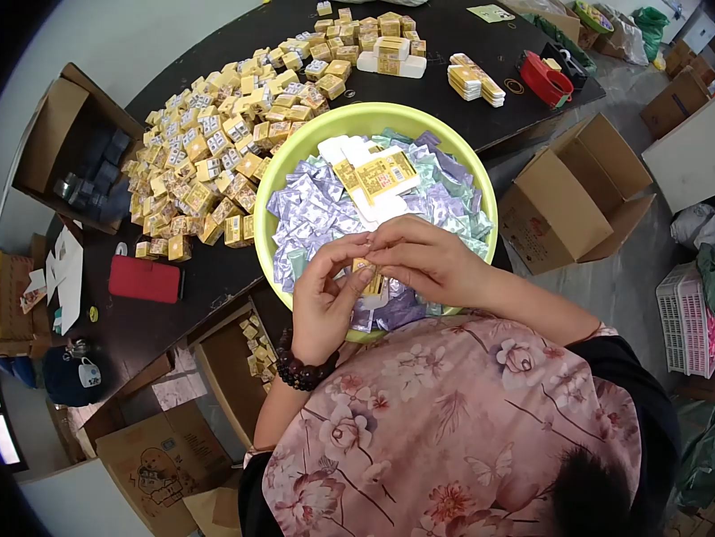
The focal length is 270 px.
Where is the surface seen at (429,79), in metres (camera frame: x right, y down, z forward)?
(0.156, -0.442, 0.510)

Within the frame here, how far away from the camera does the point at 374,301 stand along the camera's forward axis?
35.9 cm

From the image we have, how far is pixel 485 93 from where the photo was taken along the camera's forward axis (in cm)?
45.4

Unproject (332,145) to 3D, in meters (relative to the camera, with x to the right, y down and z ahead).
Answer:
(-0.041, -0.187, 0.390)

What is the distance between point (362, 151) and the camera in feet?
1.239

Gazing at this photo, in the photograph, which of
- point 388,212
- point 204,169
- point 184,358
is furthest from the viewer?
point 184,358

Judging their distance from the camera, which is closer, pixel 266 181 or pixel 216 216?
pixel 266 181

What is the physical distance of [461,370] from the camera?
21.3cm

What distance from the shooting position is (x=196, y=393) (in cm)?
114.4

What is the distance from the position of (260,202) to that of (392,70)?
1.435ft

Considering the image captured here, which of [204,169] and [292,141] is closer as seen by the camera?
[292,141]

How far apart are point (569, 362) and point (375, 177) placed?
32.7cm

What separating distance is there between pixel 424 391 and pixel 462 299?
91 mm

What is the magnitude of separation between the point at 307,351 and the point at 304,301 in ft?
0.170

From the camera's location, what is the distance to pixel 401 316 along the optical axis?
0.375 meters

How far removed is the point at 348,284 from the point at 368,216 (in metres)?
0.130

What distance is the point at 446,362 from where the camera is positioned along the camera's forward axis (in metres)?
0.226

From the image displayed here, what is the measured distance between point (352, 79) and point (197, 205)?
45.7 cm

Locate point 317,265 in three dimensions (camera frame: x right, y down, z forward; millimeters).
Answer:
(-37, -3, 257)

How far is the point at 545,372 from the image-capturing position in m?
0.178

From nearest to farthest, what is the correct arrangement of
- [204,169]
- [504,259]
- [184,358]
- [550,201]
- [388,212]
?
[388,212] → [204,169] → [504,259] → [550,201] → [184,358]

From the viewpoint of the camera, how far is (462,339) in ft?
0.786

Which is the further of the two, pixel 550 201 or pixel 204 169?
pixel 550 201
